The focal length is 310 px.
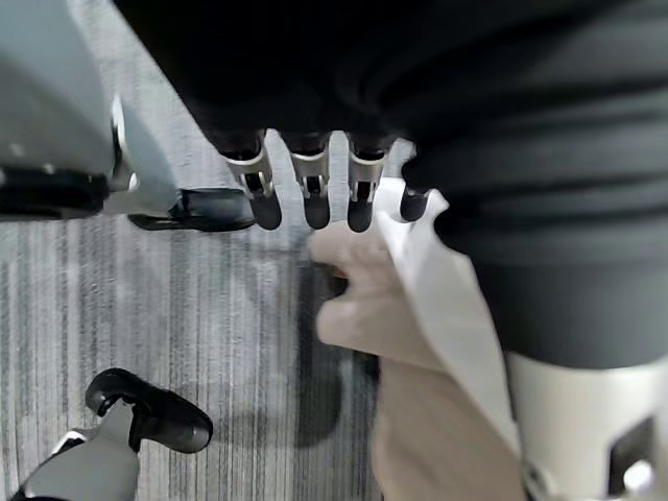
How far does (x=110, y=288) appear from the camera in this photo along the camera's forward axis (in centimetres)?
54.4

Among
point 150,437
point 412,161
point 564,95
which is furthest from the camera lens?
point 150,437

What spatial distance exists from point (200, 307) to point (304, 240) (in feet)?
0.72

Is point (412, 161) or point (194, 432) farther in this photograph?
point (194, 432)

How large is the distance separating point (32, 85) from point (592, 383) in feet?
0.82

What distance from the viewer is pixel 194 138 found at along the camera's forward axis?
0.56 m

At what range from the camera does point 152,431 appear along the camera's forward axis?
0.50 m

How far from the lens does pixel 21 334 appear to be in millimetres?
520

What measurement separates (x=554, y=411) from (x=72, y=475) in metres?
0.40

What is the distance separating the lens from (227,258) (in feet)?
1.87

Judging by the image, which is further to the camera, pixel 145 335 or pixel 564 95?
pixel 145 335

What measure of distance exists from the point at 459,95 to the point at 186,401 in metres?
0.65

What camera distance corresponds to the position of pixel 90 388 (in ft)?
1.66

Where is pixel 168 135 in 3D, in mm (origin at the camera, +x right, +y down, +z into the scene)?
(-304, -219, 552)

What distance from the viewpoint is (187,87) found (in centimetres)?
6.9

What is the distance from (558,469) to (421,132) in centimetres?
8.6

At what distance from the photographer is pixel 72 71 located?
0.587ft

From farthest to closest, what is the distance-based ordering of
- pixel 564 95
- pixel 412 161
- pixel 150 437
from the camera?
pixel 150 437 → pixel 412 161 → pixel 564 95

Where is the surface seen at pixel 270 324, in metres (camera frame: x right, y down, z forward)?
(-0.134, 0.118, 0.588)

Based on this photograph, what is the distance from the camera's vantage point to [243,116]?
0.08m

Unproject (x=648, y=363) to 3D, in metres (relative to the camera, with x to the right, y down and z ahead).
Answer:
(0.060, 0.020, 0.062)

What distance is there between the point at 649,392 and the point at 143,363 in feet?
2.15
